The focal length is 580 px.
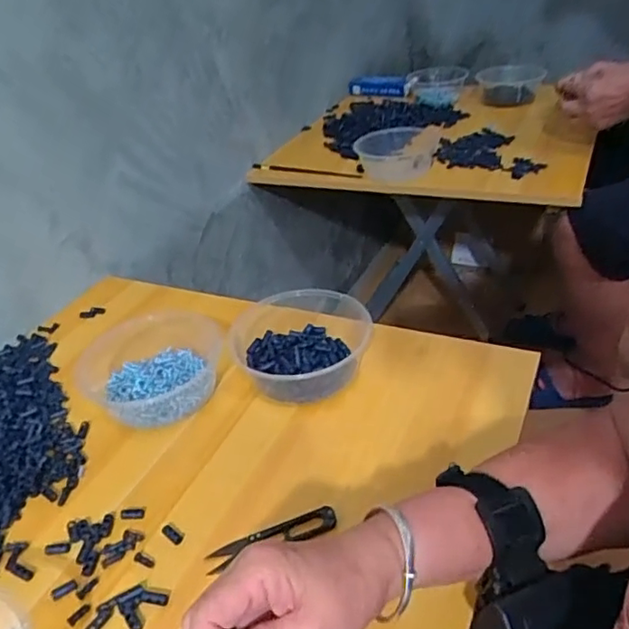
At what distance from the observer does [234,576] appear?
287 mm

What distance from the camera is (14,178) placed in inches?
25.27

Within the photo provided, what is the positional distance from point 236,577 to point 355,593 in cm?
5.9

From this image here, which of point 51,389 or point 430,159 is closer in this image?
point 51,389

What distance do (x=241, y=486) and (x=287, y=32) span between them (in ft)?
3.12

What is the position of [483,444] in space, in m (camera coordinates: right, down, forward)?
(0.144, 0.110, 0.495)

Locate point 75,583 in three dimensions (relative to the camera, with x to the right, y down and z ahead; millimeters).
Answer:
(-177, 199, 431)

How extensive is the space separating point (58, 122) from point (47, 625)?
528mm

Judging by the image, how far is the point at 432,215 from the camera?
1083mm

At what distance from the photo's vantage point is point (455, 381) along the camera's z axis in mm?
562

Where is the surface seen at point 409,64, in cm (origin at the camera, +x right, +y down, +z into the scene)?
(23.7, -62.2, 144.8)

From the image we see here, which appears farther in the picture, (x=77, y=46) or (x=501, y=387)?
(x=77, y=46)

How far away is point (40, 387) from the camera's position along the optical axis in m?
0.61

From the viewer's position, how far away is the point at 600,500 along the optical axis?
344mm

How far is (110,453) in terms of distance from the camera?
1.737 feet

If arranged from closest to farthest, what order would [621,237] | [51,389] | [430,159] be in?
[51,389]
[621,237]
[430,159]

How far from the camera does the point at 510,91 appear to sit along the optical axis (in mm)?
1062

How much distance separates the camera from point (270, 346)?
591 mm

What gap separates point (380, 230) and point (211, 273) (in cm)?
51.5

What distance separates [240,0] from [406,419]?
758 millimetres

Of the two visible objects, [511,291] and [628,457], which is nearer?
[628,457]

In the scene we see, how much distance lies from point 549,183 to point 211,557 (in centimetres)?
72.1

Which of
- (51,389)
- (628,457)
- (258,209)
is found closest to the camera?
(628,457)
